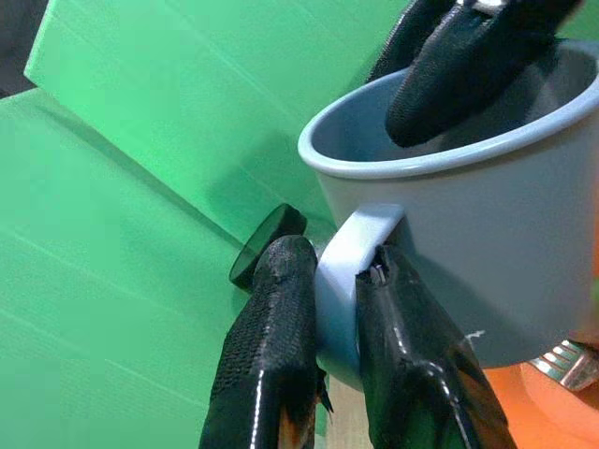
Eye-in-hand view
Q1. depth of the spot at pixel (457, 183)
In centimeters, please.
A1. 7.9

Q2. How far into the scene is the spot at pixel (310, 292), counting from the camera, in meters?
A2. 0.070

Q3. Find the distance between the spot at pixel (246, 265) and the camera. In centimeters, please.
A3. 33.8

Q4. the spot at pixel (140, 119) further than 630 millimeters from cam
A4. No.

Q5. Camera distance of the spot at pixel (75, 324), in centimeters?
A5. 29.9

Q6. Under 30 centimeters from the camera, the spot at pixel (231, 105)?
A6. No.

